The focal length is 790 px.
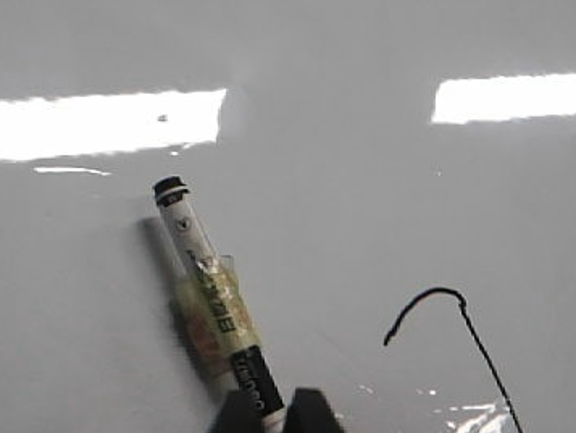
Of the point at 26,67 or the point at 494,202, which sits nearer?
the point at 26,67

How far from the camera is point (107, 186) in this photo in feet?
1.156

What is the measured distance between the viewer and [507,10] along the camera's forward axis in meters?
0.539

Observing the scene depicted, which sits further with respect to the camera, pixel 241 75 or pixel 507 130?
pixel 507 130

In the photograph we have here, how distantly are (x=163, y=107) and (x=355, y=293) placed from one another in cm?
13.1

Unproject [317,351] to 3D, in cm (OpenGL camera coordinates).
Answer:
(1.4, -6.3, -37.3)

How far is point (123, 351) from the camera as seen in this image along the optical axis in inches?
12.92

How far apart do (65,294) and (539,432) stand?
0.839 ft

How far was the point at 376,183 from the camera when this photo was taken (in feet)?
1.408

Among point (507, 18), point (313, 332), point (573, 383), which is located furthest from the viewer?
point (507, 18)

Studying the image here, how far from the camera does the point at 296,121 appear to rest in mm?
418

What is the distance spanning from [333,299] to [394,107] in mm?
130

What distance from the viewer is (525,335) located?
0.441 meters

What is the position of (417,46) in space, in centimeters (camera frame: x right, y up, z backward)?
(7.8, 10.3, -48.4)

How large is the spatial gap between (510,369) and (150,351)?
201 millimetres

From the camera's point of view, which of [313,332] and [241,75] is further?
[241,75]

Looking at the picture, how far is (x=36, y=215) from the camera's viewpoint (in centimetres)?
33.2

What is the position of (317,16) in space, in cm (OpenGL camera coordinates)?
(1.6, 11.3, -45.2)

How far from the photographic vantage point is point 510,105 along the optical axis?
1.660 ft

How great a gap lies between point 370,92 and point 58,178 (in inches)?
7.45

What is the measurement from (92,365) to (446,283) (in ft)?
0.646

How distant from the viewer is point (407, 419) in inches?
15.12

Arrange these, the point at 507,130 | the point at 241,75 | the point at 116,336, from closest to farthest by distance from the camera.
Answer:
the point at 116,336, the point at 241,75, the point at 507,130
